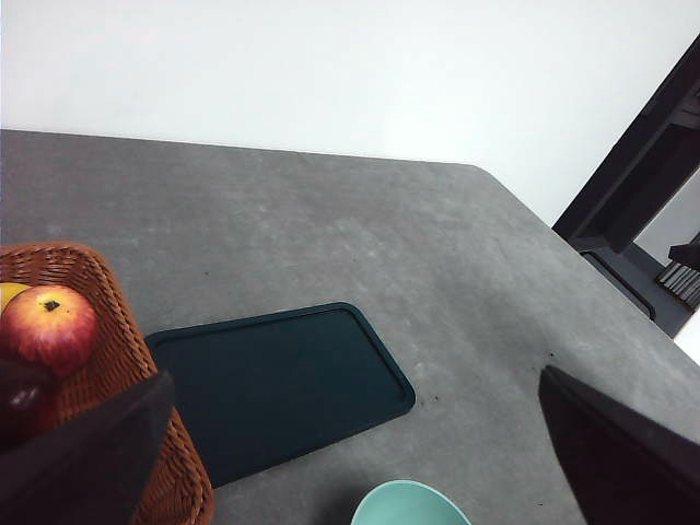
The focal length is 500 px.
**Question:** Say someone nudges the brown wicker basket located at x=178, y=494 straight toward the middle of the picture. Would it slide right or left?
**Answer:** right

**Question:** Suppose the image is cut down the middle and the two halves trade places. Would the red apple-like fruit located at x=49, y=322 then sit in the right-hand half?
**Answer:** yes

